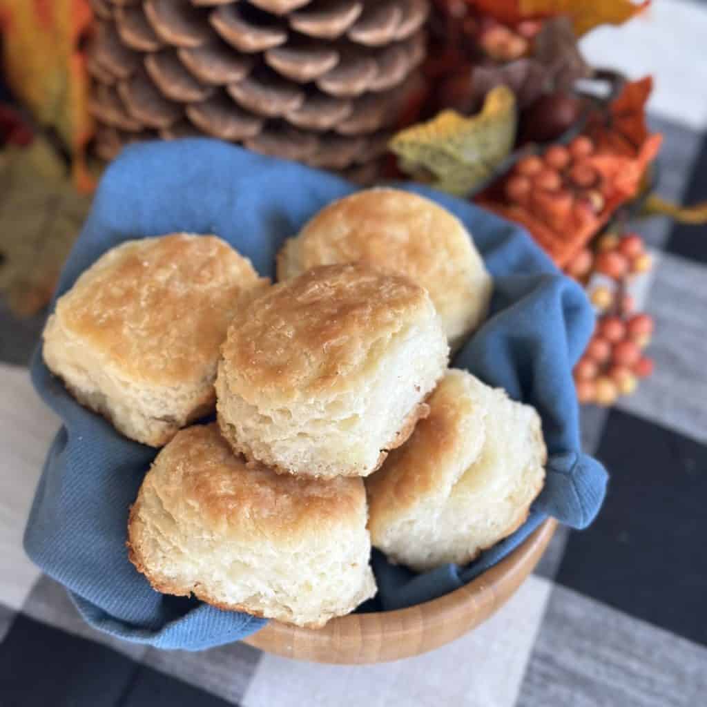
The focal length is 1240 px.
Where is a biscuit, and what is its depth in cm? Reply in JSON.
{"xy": [251, 534], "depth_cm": 32.8}
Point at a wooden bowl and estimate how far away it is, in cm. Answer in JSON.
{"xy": [411, 618], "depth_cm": 34.5}
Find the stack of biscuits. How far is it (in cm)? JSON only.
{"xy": [301, 404], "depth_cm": 33.0}
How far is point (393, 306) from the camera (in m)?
0.341
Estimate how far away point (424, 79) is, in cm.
49.7
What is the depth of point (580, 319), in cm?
40.7
